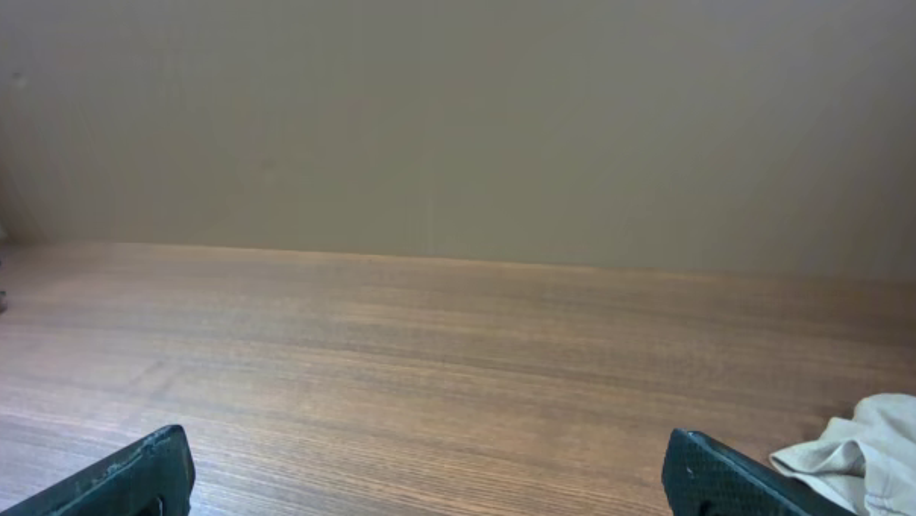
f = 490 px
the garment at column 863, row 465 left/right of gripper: right
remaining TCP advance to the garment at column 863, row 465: 5.6 in
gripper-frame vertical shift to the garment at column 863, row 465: down 5.9 in
